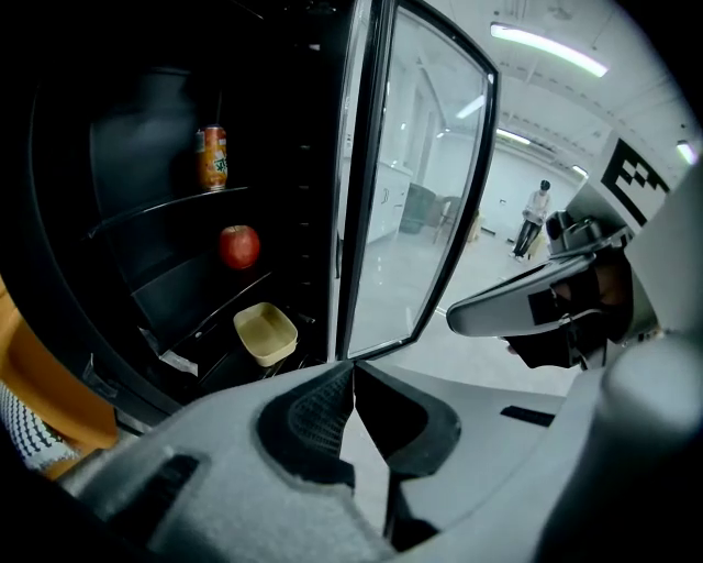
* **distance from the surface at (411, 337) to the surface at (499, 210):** 195.2in
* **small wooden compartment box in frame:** no
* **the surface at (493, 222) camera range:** 138.5in
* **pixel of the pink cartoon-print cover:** no pink cartoon-print cover in view
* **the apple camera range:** 9.2in
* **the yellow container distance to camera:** 14.7in
